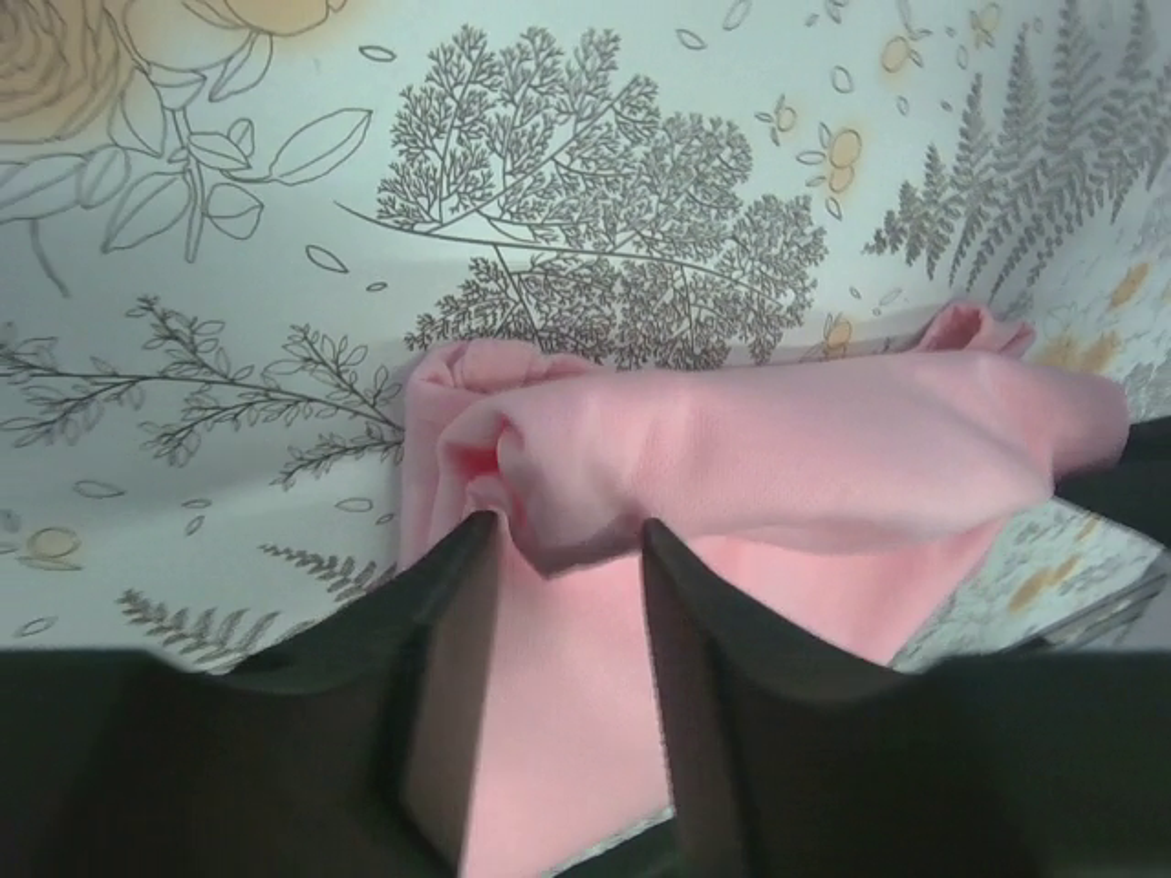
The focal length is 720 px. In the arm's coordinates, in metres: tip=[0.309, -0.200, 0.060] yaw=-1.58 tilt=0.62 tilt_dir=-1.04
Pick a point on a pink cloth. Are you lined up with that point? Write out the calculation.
Pink cloth: pixel (844, 485)
Spot straight below the gripper: (563, 531)
Error right in the picture: about 0.073 m
Error up in the picture: about -0.007 m, after correcting for the viewing angle (in raw pixels, the point is above the landing spot)
Picture right, in the arm's axes = (cos(yaw), sin(yaw)) = (cos(-1.58), sin(-1.58)) = (-0.009, -1.000)
Picture up, in the arm's axes = (-sin(yaw), cos(yaw)) = (1.000, -0.009)
Move = error right * picture right + error up * picture up = 0.073 * (-0.009, -1.000) + (-0.007) * (1.000, -0.009) = (-0.008, -0.073) m
Target = tip + move = (0.309, -0.200) + (-0.008, -0.073) = (0.301, -0.273) m
Distance to move = sqrt((-0.008)^2 + (-0.073)^2) = 0.073 m
Lined up (within 0.02 m)? 0.073 >= 0.02, so no
